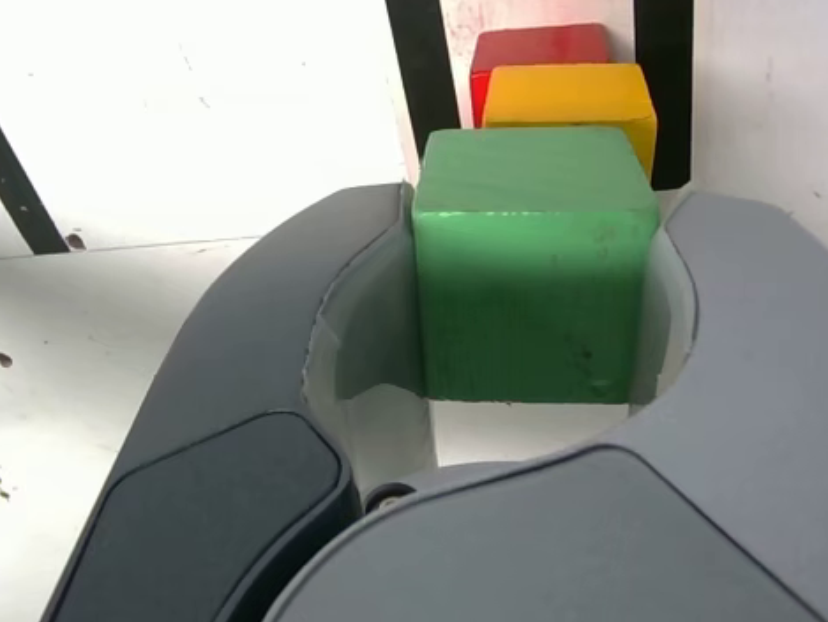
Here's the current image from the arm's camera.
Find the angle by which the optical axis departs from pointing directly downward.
40 deg.
